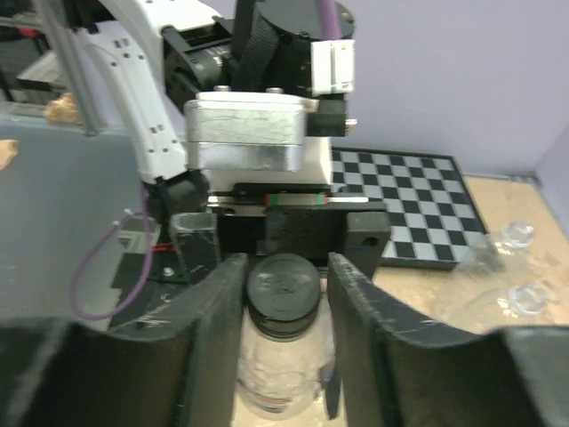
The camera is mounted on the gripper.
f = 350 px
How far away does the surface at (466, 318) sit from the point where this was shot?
Maybe 415 mm.
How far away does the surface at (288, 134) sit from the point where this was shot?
Maybe 120 mm.
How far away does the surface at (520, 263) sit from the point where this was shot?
Maybe 427 mm.
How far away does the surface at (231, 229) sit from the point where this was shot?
Maybe 195 mm.
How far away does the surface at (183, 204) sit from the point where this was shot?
Maybe 500 mm.
